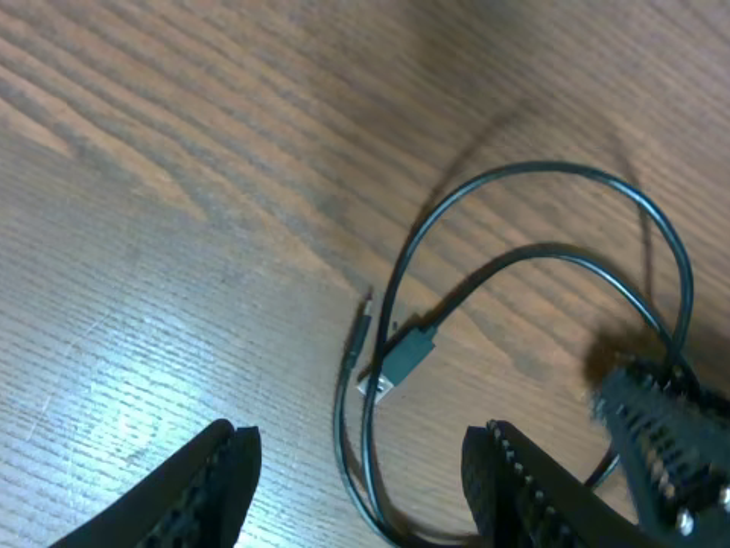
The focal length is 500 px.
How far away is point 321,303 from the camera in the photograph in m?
0.229

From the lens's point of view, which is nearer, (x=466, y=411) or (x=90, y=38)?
(x=90, y=38)

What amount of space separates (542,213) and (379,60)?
107mm

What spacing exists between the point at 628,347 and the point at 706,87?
140 mm

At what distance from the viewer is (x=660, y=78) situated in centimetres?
24.9

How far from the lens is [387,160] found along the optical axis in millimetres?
229

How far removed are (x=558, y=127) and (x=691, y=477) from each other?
0.539 feet

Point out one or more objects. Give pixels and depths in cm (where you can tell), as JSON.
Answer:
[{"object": "counter", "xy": [53, 229], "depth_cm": 20.8}, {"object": "black cord", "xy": [540, 168]}]

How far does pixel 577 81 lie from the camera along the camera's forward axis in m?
0.241

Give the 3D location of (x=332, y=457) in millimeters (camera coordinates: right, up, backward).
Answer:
(-16, -88, -236)

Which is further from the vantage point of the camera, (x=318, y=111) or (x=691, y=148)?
(x=691, y=148)

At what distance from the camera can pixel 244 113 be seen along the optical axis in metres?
0.217

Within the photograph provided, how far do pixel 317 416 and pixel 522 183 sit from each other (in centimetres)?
14.9

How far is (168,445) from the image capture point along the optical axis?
22.3 centimetres

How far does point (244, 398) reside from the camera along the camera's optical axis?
0.745 ft

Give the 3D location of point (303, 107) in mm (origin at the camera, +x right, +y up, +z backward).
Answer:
(-28, 75, -221)

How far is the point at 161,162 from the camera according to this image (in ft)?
0.699

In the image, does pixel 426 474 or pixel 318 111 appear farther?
pixel 426 474
